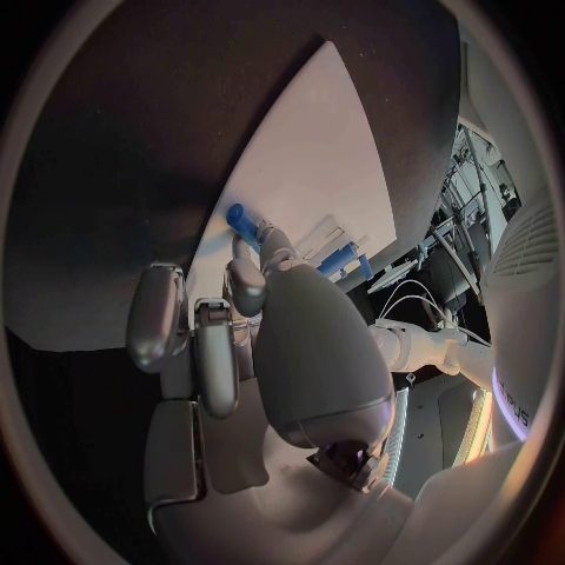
Does the photo show a small blue peg? -> Yes
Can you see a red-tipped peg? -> No
Which object, point [273, 191] or point [177, 151], has more distance to the camera? -> Seen from the camera, of point [273, 191] and point [177, 151] the further one is point [273, 191].
